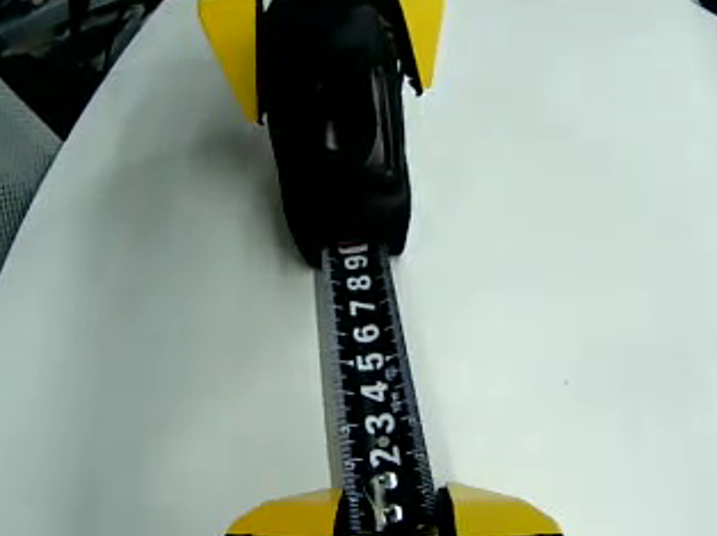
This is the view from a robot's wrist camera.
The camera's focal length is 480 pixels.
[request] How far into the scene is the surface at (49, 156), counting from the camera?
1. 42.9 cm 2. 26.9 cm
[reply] 2
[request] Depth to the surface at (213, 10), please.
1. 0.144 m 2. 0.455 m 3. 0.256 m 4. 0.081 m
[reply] 1
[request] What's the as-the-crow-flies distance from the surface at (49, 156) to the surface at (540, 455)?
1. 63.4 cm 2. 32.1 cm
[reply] 2
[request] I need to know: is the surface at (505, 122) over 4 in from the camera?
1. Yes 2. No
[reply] 1
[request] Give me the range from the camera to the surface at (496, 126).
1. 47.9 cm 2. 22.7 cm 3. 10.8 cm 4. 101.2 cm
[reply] 2
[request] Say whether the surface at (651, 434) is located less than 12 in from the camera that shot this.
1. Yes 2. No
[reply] 1
